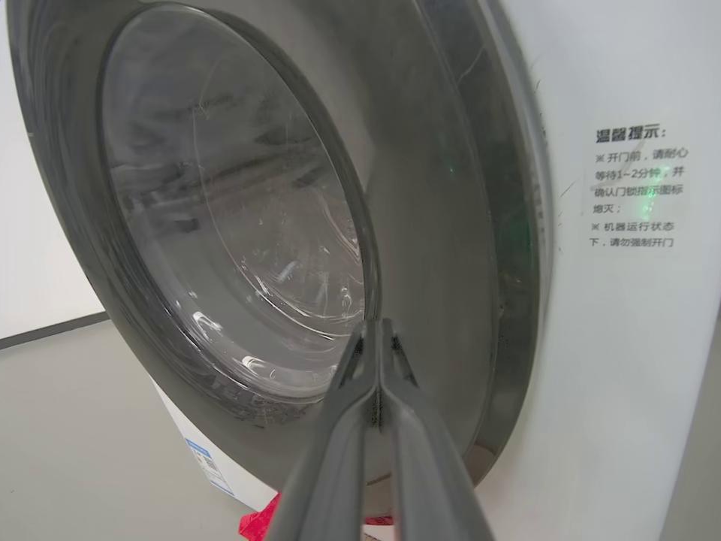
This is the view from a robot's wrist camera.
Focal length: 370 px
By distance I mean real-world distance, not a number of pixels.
line length the spot at pixel [78, 426] to the spot at pixel [53, 464] = 0.137 m
the spot at pixel [142, 489] camera range = 0.707 m
the spot at pixel [719, 370] distance from viewpoint = 0.637 m
nearer the camera, the spot at pixel [53, 464] or the spot at pixel [691, 485] = The spot at pixel [691, 485]
Distance (the spot at pixel [16, 491], the spot at pixel [691, 485]) = 1.283 m
the spot at pixel [78, 426] depth (from camera) = 0.953 m
